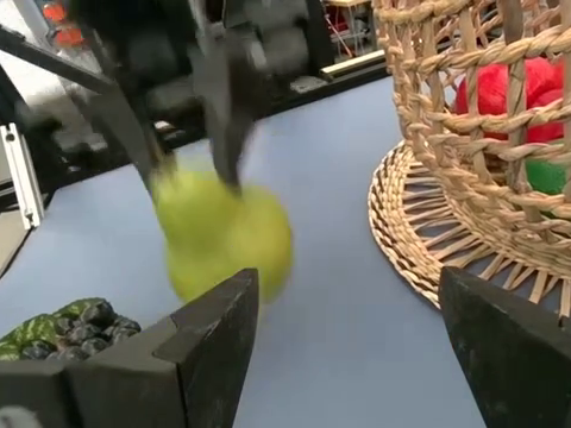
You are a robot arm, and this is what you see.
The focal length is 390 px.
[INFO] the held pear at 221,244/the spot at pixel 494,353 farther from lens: The held pear at 221,244
